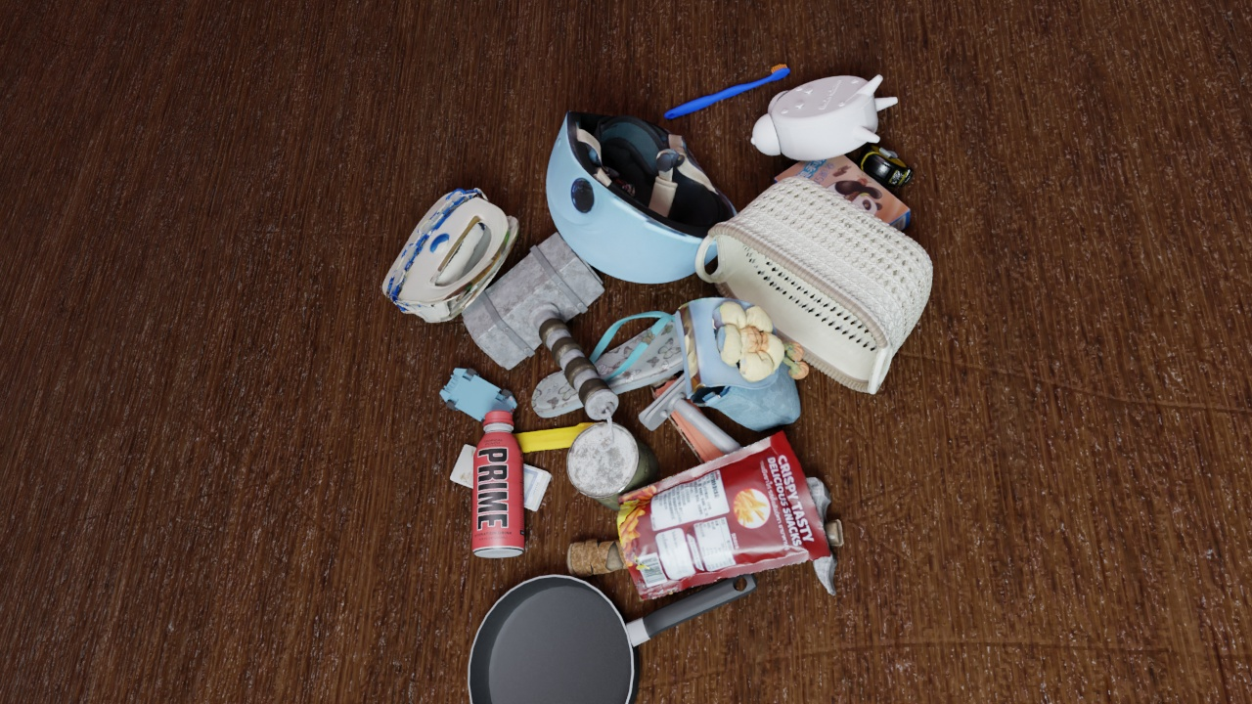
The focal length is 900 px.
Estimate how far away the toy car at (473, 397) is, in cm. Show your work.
Edges: (452, 373), (514, 409)
Real size across the view ≈ 9.6 cm
Size in pixels = √((514 − 452)² + (409 − 373)²) = 72 px
Depth = focal length × real size ÷ size in pixels = 900 × 9.6 ÷ 72 = 120.0 cm
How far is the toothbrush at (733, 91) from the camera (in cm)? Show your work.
Edges: (665, 118), (789, 68)
Real size across the view ≈ 18.7 cm
Size in pixels = √((789 − 665)² + (118 − 68)²) = 134 px
Depth = focal length × real size ÷ size in pixels = 900 × 18.7 ÷ 134 = 125.6 cm
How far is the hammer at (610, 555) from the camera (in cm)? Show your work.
Edges: (569, 545), (835, 562)
Real size across the view ≈ 29.8 cm
Size in pixels = √((835 − 569)² + (562 − 545)²) = 267 px
Depth = focal length × real size ÷ size in pixels = 900 × 29.8 ÷ 267 = 100.4 cm
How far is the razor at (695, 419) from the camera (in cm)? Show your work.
Edges: (657, 388), (714, 458)
Real size across the view ≈ 10.2 cm
Size in pixels = √((714 − 657)² + (458 − 388)²) = 90 px
Depth = focal length × real size ÷ size in pixels = 900 × 10.2 ÷ 90 = 102.0 cm
